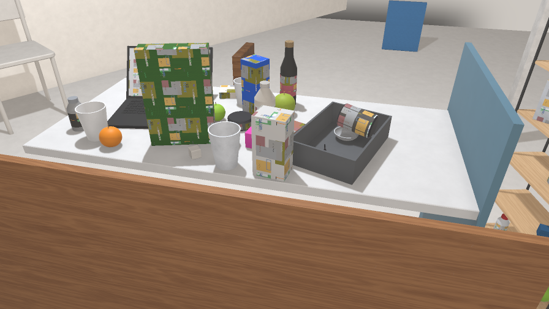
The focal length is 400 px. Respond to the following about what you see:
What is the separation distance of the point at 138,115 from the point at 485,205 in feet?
3.535

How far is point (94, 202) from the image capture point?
2.584 feet

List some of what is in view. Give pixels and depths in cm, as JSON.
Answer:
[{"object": "box", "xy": [252, 79], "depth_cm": 127.6}, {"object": "cup", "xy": [93, 119], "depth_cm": 117.2}, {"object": "cube", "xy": [194, 152], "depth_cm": 112.7}]

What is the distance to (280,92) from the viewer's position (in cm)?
142.3

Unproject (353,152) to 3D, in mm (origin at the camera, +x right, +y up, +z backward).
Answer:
(235, 5, -1168)

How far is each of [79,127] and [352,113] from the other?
0.865 m

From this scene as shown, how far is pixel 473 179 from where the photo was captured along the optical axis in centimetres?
102.6

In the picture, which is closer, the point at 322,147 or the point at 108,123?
the point at 322,147

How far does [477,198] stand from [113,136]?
100.5 centimetres

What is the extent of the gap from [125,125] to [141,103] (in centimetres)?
16.8

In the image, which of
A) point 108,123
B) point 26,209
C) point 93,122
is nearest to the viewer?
point 26,209

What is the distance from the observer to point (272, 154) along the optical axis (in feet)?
3.335

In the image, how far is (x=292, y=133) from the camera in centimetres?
103.1

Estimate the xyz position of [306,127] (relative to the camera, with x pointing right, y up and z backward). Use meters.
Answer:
(0.093, 0.078, -1.162)

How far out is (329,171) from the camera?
1058 millimetres

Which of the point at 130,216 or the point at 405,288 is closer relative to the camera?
the point at 405,288

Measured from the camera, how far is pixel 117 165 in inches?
45.28

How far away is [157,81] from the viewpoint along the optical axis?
109.4cm
